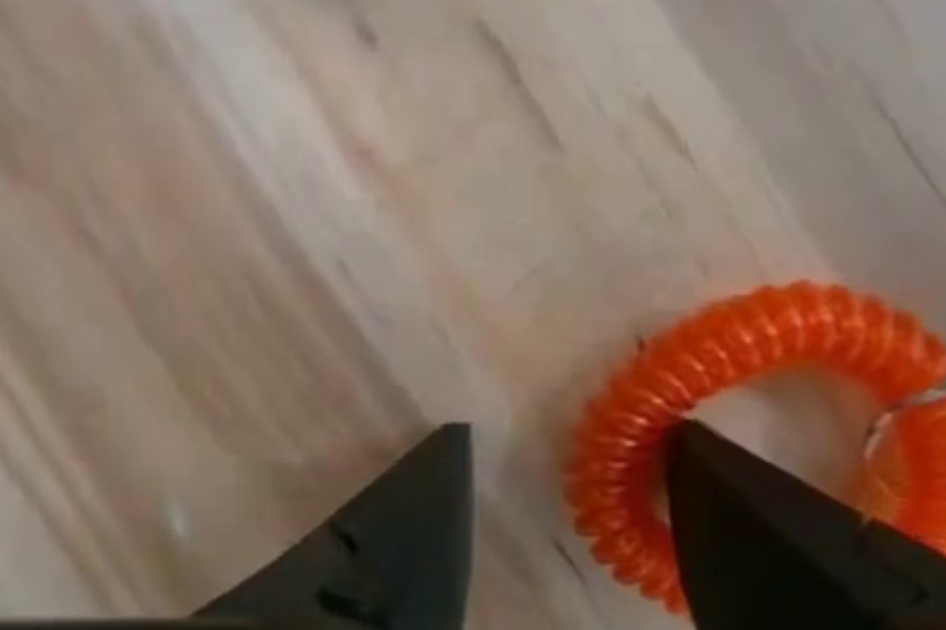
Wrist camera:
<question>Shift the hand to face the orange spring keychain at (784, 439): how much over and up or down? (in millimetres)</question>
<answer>right 25 millimeters; up 8 millimeters</answer>
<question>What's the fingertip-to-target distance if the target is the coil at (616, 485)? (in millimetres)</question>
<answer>~13 millimeters</answer>
